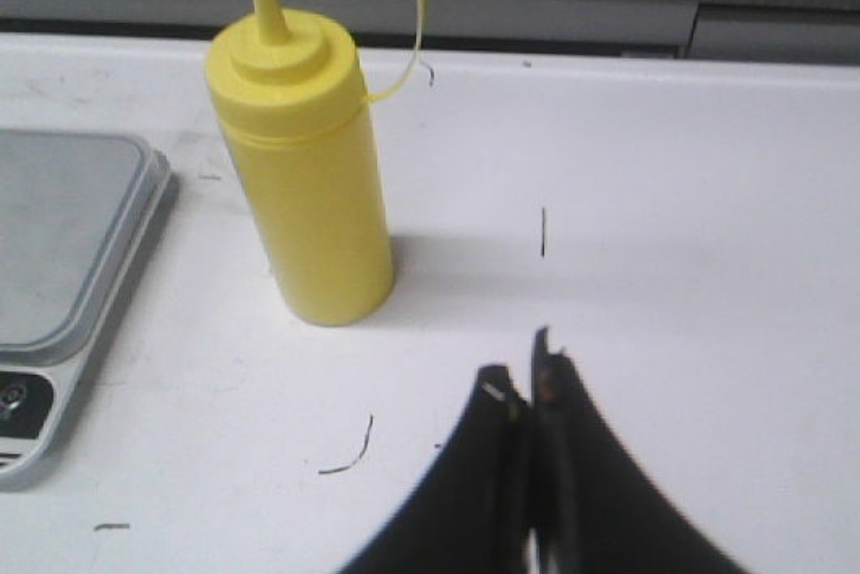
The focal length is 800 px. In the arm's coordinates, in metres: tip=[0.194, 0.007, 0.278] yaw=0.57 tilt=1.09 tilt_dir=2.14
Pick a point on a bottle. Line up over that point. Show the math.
Bottle: at (310, 167)
Where the gripper would land: below the image
Offset right in the image: about -0.089 m
Offset up in the image: about 0.180 m
Image right, in the arm's axes = (cos(yaw), sin(yaw)) = (cos(0.57), sin(0.57)) = (0.842, 0.540)
Image up, in the arm's axes = (-sin(yaw), cos(yaw)) = (-0.540, 0.842)
Move = offset right * image right + offset up * image up = -0.089 * (0.842, 0.540) + 0.180 * (-0.540, 0.842) = (-0.172, 0.104) m
Target = tip + move = (0.194, 0.007) + (-0.172, 0.104) = (0.022, 0.111) m
Distance to move = sqrt((-0.172)^2 + 0.104^2) = 0.201 m
Lined up already (within 0.02 m)? 0.201 >= 0.02, so no
